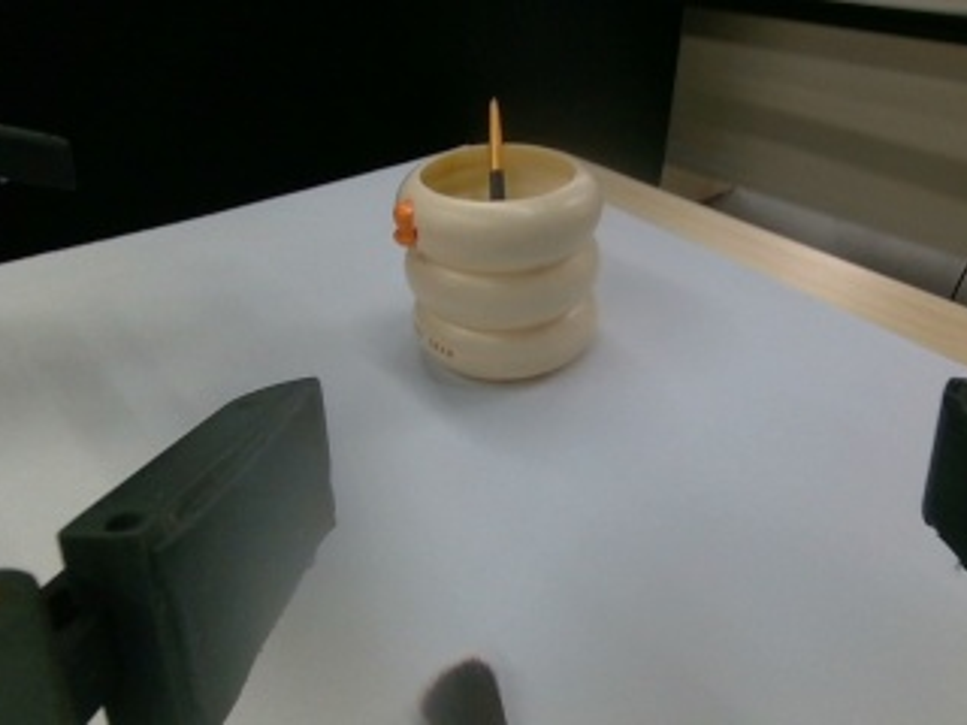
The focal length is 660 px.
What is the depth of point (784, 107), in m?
1.459
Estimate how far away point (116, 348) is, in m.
0.375
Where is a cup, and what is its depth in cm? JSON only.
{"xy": [500, 261], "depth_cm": 29.9}
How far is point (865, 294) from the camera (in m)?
0.460
